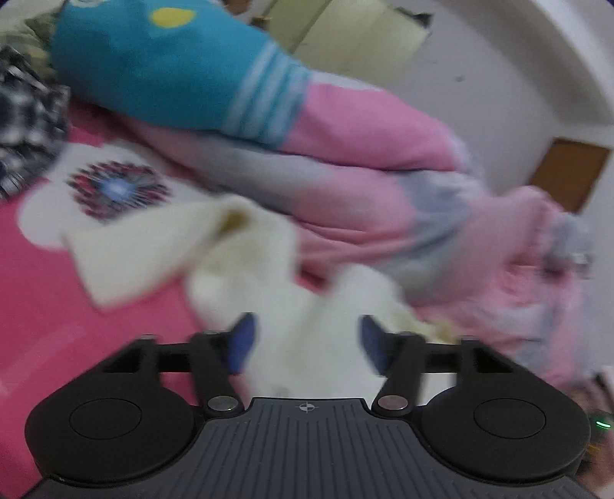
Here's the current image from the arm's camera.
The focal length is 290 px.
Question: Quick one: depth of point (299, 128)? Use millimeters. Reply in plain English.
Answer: Point (299, 128) sits 331 millimetres from the camera.

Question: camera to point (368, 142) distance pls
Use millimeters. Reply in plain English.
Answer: From the lens, point (368, 142) is about 379 millimetres away.

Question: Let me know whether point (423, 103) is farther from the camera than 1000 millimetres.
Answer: yes

